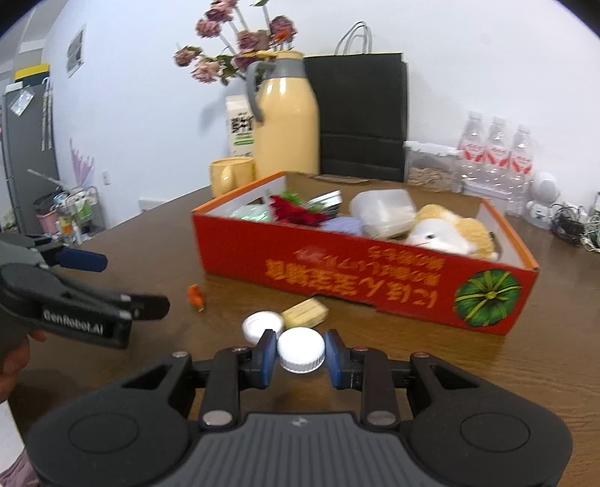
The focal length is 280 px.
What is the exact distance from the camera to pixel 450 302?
207 mm

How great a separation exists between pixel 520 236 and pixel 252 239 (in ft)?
1.630

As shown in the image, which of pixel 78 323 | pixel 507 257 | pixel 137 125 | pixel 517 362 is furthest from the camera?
pixel 137 125

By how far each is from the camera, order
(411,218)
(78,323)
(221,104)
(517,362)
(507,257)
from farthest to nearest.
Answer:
(221,104) → (411,218) → (507,257) → (517,362) → (78,323)

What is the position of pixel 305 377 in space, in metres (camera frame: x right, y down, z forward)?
(0.003, 0.074, 0.183)

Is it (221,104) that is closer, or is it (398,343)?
(398,343)

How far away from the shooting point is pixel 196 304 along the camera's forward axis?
24.6 centimetres

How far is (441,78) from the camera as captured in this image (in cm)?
48.6

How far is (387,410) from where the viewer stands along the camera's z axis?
6.0cm

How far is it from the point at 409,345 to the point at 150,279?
0.283m

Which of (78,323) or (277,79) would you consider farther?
(277,79)

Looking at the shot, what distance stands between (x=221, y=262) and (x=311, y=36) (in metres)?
0.699

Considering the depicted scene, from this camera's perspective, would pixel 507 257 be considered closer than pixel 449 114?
Yes

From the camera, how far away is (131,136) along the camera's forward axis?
3.468 ft

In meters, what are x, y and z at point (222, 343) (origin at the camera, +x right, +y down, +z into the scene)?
(-0.062, 0.058, 0.211)

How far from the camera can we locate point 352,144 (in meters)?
0.574

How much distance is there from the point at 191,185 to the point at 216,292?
35.39 inches

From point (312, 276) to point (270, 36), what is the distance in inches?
22.72

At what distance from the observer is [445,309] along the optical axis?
211 millimetres

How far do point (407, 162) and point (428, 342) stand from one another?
469mm

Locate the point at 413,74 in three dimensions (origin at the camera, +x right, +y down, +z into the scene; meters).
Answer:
(0.274, -0.477, 0.514)

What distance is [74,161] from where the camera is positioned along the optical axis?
4.817 feet

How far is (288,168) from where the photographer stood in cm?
52.7
